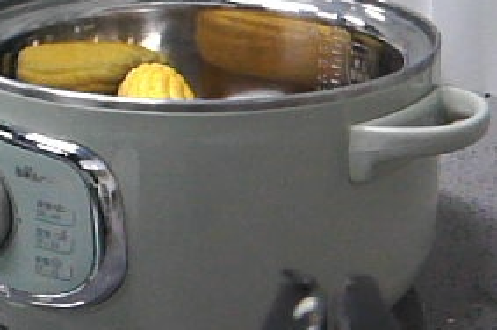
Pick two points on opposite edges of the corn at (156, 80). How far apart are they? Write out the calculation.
Real size: about 3.5 cm
Endpoints: (124, 79), (185, 82)
Size in the image = sqrt((185 - 124)^2 + (82 - 79)^2) = 61 px
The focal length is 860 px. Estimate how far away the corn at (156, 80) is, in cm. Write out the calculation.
Distance from the camera = focal length * real size / size in the image = 860 * 3.5 / 61 = 49.3 cm
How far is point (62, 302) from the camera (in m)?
0.35
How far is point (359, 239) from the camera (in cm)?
36.9
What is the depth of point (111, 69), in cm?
51.0
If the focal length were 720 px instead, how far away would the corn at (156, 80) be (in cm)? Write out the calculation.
Distance from the camera = focal length * real size / size in the image = 720 * 3.5 / 61 = 41.3 cm
